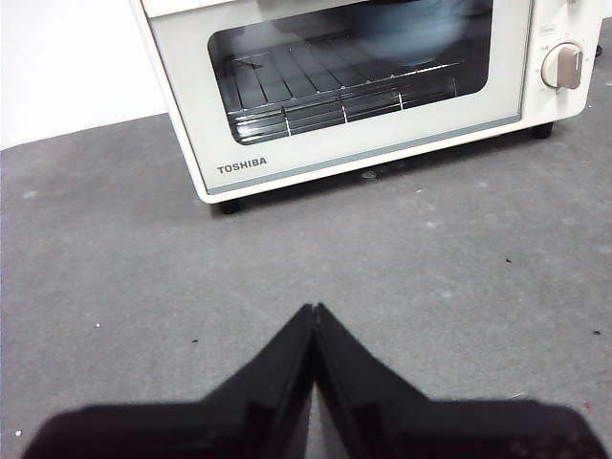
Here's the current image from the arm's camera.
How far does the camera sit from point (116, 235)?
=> Point (116, 235) sits about 0.402 m away.
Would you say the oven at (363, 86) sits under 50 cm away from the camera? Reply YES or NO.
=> YES
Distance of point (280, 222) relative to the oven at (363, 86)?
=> About 0.132 m apart.
